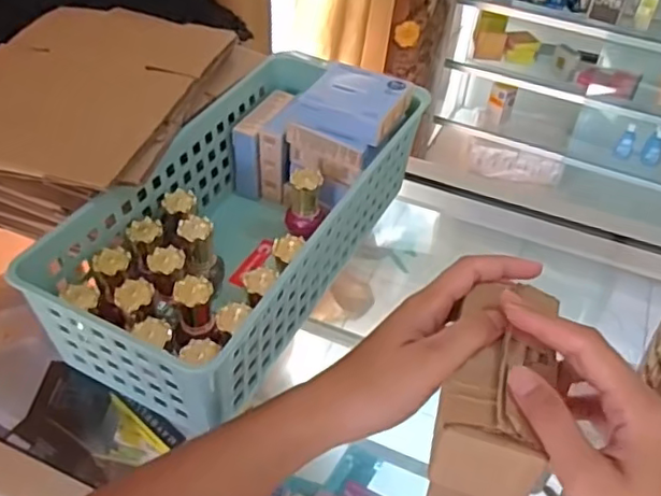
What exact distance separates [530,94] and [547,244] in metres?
0.42

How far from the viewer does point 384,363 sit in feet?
1.06

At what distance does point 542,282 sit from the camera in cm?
189.7

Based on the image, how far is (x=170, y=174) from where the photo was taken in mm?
443

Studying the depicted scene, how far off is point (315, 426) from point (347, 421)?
0.02 m

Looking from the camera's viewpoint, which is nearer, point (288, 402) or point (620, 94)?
point (288, 402)

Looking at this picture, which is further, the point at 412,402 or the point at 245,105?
the point at 245,105

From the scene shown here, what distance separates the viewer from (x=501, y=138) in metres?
1.93

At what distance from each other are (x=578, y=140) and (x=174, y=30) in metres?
1.52

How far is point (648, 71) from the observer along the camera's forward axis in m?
1.65

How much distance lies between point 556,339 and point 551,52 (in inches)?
63.38

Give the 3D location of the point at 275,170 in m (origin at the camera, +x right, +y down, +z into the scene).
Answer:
(-0.042, -0.059, 0.497)

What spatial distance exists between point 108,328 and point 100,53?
0.870ft

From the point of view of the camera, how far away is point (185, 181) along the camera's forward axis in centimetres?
46.2

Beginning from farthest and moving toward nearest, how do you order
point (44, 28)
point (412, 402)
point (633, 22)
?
point (633, 22) → point (44, 28) → point (412, 402)

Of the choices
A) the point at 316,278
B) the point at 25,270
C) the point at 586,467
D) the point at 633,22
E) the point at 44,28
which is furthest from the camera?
the point at 633,22

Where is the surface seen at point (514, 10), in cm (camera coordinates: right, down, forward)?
(50.8, -65.8, 180.2)

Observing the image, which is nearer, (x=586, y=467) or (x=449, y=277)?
(x=586, y=467)

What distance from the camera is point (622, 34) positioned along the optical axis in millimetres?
1605

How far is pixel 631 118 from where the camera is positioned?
1.72 meters

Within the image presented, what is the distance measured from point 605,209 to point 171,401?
175.1 cm

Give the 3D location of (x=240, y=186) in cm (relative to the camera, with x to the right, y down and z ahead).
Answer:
(-7.3, -4.9, 52.1)

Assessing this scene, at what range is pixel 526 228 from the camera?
1.79 metres
